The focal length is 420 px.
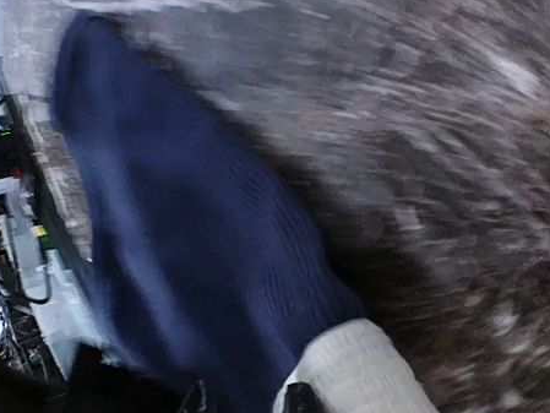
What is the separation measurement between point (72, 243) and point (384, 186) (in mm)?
318

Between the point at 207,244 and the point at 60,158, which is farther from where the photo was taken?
the point at 60,158

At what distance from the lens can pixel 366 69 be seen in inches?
3.65

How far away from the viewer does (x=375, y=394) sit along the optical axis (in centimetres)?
8.4

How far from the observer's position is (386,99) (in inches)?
3.58

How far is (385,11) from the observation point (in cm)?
8.4

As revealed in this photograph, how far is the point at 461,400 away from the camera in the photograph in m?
0.092

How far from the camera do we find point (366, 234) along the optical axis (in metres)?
0.104

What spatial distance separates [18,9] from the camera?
360mm

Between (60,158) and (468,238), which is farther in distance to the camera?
(60,158)

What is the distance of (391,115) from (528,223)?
0.125 feet

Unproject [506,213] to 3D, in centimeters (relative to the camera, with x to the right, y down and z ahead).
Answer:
(4.7, 0.1, 7.6)

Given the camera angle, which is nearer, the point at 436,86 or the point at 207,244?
the point at 436,86

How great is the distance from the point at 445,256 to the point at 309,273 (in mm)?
37

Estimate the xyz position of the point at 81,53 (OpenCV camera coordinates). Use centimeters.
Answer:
(-10.7, -8.6, 20.7)

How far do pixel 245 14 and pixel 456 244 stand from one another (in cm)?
8.7

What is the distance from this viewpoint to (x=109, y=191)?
0.641 feet

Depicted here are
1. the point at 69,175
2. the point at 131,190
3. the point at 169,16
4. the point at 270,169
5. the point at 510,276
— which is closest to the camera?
the point at 510,276

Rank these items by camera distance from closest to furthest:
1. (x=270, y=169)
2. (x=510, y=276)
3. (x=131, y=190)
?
(x=510, y=276) < (x=270, y=169) < (x=131, y=190)

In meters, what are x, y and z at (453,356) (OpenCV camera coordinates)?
(0.044, 0.036, 0.091)

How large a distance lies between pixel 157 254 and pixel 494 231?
0.427ft

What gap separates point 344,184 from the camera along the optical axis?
106mm

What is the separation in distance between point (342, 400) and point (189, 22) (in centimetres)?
12.9
